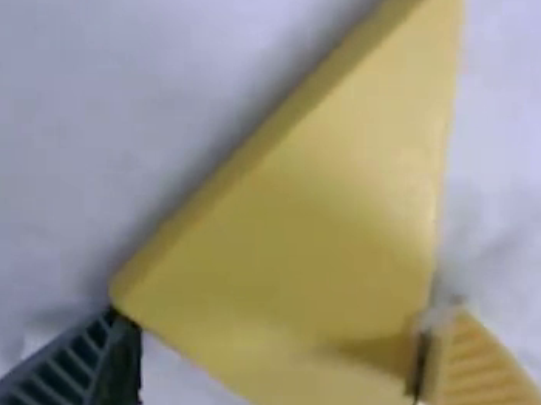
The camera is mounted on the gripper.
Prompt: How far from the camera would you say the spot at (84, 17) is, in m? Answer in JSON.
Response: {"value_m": 0.095}

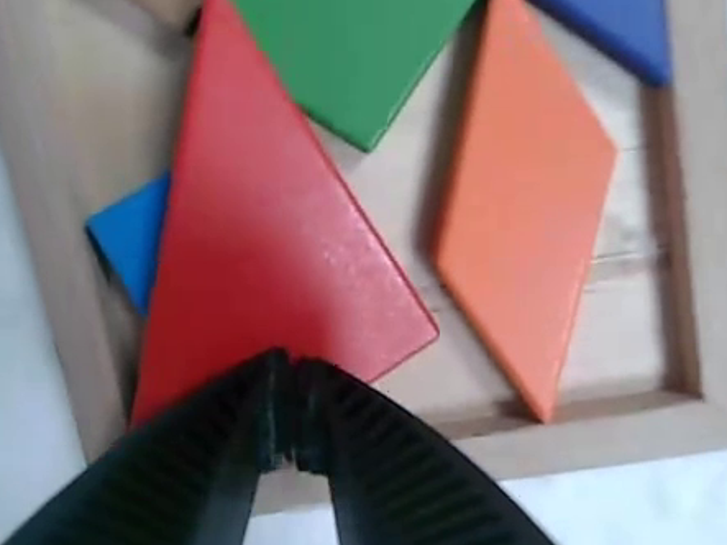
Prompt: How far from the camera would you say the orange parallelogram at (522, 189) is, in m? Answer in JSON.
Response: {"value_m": 0.128}

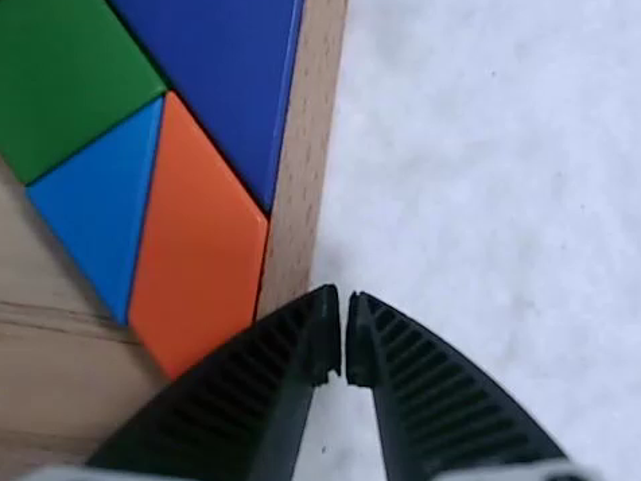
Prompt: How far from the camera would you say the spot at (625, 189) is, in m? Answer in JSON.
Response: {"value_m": 0.139}

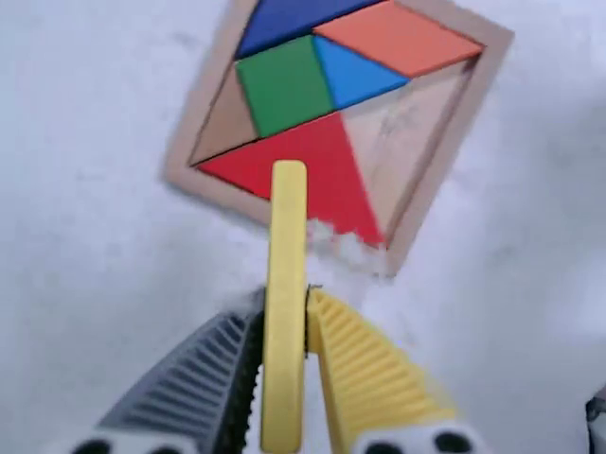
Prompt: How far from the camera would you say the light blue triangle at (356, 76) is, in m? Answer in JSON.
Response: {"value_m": 0.197}

